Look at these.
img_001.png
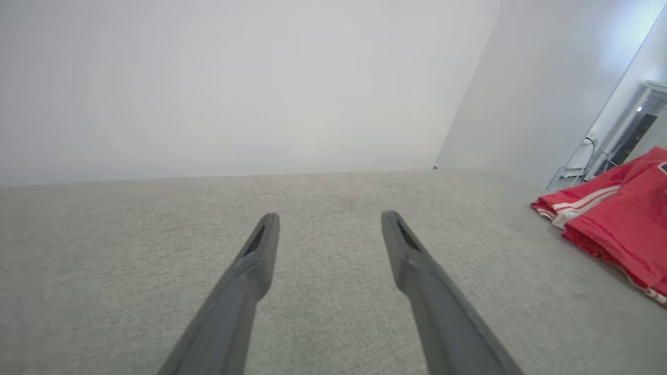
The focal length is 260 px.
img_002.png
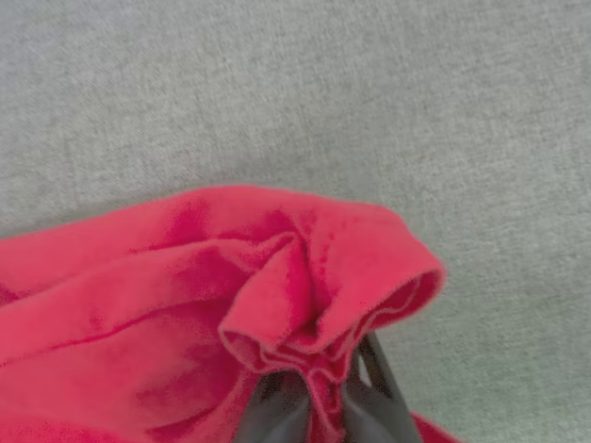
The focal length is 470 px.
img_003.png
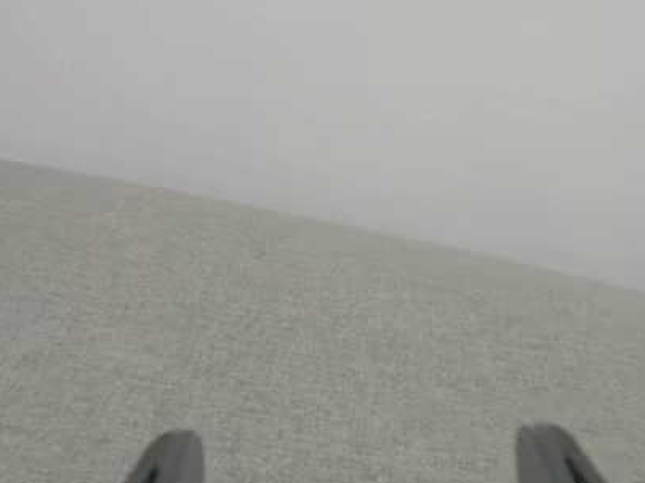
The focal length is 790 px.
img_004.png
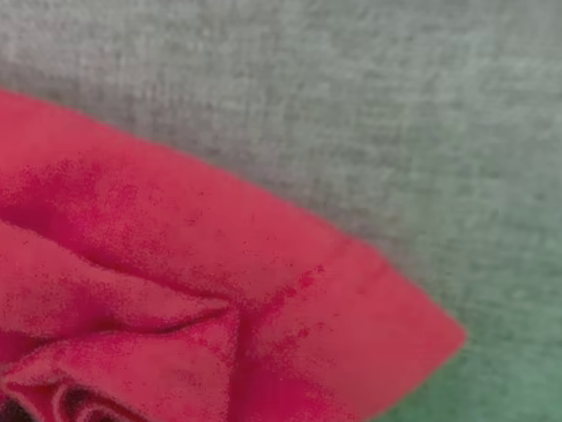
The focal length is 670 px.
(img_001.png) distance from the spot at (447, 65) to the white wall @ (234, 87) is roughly 0.487 metres
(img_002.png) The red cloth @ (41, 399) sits 0.165 metres from the camera.
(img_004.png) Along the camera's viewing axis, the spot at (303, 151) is 0.086 metres out.
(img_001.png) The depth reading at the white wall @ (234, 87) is 0.428 metres.
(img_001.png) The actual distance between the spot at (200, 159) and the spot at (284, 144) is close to 0.154 metres.
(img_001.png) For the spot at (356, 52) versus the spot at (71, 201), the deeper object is the spot at (356, 52).
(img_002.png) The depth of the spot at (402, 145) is 0.184 metres.
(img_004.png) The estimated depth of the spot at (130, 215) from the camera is 0.086 metres.
